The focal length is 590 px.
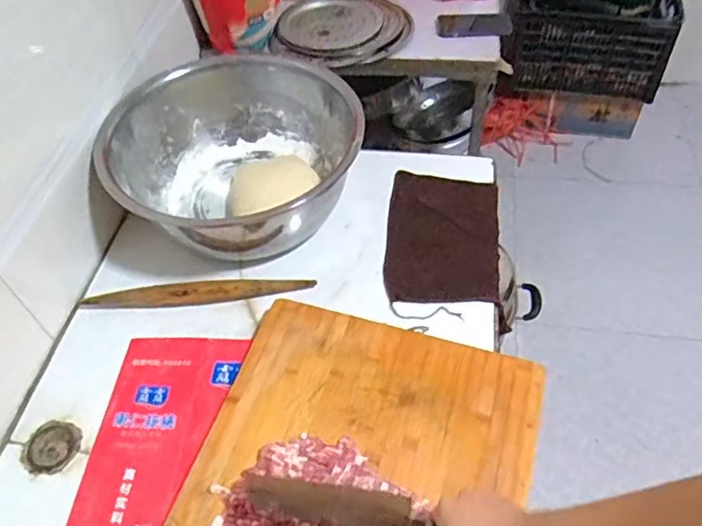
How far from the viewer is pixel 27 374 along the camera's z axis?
0.789 m

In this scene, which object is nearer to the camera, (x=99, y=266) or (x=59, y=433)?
(x=59, y=433)

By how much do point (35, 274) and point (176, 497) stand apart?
0.401 metres

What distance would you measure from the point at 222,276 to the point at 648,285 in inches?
52.66

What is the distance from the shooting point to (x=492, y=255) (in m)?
0.906

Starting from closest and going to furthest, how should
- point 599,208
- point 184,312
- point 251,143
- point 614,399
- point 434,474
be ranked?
point 434,474
point 184,312
point 251,143
point 614,399
point 599,208

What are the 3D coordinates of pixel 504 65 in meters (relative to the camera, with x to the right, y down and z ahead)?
(0.305, -0.391, 1.171)

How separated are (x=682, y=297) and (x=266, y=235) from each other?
1.362m

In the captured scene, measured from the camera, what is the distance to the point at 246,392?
723mm

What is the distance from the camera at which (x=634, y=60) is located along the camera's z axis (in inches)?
76.67

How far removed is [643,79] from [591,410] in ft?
3.837

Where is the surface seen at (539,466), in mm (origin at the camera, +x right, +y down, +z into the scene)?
(434, 470, 1361)

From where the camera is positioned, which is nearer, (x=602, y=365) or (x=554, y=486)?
(x=554, y=486)

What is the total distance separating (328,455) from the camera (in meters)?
0.676

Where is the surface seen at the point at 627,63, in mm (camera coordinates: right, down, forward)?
(917, -663, 1959)

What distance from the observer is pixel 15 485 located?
2.336 ft

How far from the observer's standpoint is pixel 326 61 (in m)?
1.233

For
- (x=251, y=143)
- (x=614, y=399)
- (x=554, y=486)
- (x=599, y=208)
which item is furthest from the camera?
(x=599, y=208)

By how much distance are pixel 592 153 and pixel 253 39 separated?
1385 millimetres

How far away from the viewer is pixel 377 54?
121.5 cm

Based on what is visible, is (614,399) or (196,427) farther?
(614,399)

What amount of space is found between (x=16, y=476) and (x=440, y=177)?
0.757 meters

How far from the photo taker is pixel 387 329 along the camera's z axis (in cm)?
78.7
